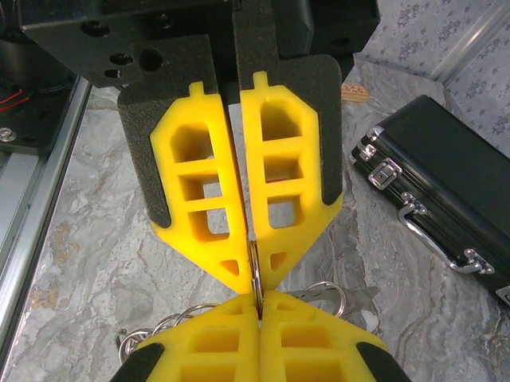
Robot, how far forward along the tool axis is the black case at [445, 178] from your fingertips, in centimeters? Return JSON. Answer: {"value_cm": 26.9}
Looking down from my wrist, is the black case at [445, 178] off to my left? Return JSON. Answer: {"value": false}
